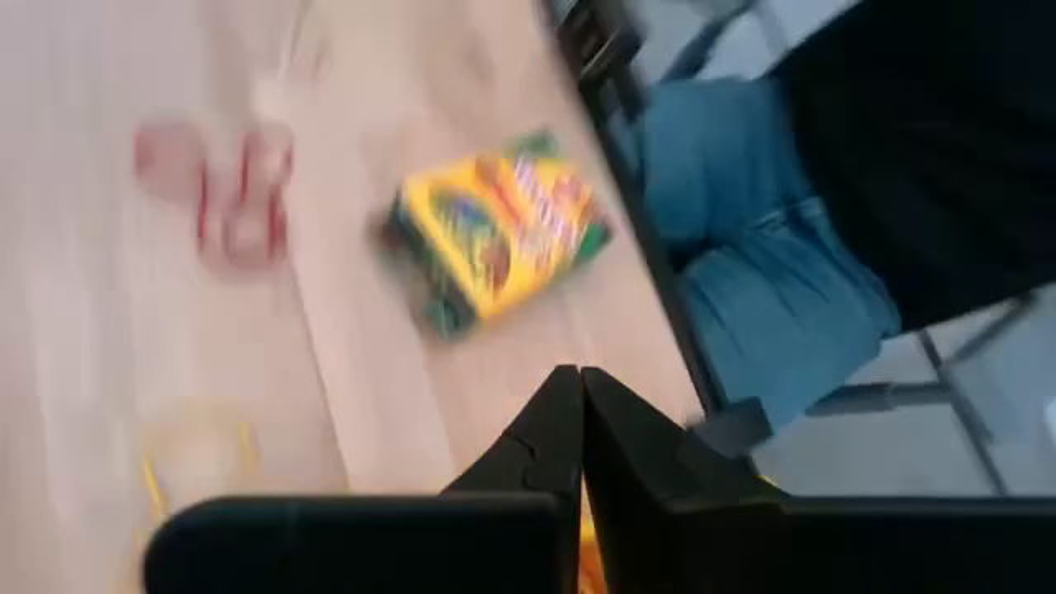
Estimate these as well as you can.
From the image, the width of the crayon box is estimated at 99 millimeters.
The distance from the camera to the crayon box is 256 millimeters.
